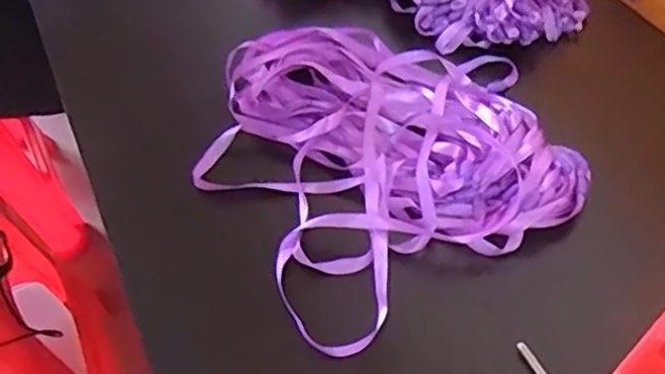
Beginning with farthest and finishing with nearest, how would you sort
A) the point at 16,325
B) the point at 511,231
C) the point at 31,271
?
the point at 31,271
the point at 16,325
the point at 511,231

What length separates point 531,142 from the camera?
484 millimetres

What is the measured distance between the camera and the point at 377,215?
0.461 m

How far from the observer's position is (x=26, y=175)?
1.456 meters

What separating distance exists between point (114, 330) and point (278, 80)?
0.858 metres

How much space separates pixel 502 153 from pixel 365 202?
4.21 inches

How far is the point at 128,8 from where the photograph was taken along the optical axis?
934 millimetres

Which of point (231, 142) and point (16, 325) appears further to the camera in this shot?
point (16, 325)

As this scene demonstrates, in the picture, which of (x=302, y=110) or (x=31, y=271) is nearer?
(x=302, y=110)

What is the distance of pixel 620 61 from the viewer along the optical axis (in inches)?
24.11

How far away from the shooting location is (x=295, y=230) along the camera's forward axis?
1.529 feet

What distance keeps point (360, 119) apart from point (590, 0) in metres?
0.271

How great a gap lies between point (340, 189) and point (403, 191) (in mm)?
50

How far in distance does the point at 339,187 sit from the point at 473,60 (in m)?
0.177

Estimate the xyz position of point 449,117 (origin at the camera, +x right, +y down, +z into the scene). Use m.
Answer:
(0.092, -0.054, 0.521)

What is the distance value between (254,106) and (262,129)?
0.070 ft

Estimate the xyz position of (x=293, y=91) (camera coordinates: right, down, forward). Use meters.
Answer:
(-0.031, -0.080, 0.570)

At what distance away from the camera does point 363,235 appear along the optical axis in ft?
1.494

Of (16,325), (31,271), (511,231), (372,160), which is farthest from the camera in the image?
(31,271)

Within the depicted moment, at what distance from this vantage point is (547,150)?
0.475 metres

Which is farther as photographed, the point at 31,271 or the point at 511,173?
the point at 31,271

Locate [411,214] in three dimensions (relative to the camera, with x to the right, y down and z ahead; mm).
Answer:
(56, 19, 468)

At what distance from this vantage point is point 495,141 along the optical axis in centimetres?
49.4
